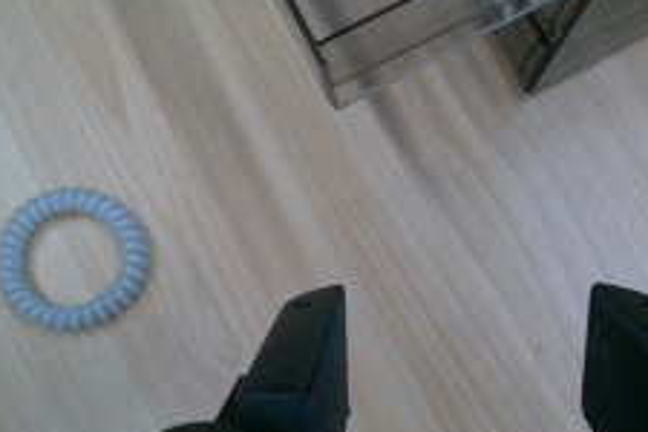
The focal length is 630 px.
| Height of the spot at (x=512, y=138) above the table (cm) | 0 |
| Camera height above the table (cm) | 24 |
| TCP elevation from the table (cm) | 13 |
